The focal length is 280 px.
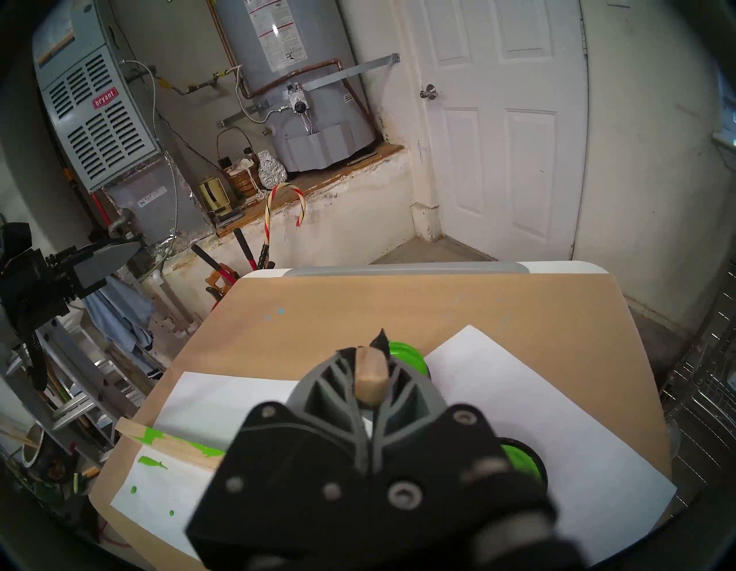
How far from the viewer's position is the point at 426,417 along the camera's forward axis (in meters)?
0.075

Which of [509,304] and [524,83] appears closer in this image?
[509,304]

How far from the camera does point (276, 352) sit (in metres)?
0.388

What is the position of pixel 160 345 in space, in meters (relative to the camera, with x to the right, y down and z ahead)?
(-0.958, 0.313, 1.201)

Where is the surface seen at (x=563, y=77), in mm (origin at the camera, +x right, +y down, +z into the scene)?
(621, -625, 714)

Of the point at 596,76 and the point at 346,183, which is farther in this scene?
the point at 346,183

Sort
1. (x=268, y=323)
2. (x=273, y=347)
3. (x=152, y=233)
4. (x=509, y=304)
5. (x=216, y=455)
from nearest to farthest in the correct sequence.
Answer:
(x=216, y=455) < (x=509, y=304) < (x=273, y=347) < (x=268, y=323) < (x=152, y=233)

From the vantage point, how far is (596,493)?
6.70 inches

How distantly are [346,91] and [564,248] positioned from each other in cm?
130.8

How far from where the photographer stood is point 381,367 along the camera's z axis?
10.5 centimetres

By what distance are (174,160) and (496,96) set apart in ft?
4.815

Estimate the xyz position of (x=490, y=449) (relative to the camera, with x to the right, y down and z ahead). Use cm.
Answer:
(3.0, 4.1, 6.1)

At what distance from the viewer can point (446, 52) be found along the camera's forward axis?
1049 millimetres

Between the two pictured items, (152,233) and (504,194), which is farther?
(152,233)

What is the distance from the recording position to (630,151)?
643 mm

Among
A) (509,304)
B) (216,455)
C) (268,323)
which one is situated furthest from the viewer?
(268,323)

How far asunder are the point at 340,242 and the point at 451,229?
2.276 feet

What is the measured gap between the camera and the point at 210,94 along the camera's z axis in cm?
156.9

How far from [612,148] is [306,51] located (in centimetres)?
135.5

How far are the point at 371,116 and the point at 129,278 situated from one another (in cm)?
163.2

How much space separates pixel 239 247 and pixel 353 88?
1111mm

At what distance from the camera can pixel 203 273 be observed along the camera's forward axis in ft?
4.247

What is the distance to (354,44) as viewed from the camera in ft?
4.667
